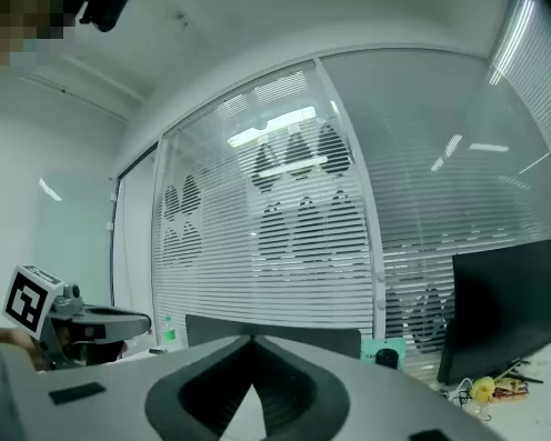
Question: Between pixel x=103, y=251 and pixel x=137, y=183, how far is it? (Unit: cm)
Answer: Approx. 81.9 cm.

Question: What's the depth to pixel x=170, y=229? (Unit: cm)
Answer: Approx. 99.4 cm.

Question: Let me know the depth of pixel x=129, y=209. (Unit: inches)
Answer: Approx. 53.2 in.

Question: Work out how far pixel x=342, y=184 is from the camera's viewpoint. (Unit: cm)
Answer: Approx. 69.6 cm.

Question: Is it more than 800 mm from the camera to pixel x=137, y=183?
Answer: Yes.

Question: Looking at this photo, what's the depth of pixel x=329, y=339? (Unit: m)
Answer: Approx. 0.499 m.

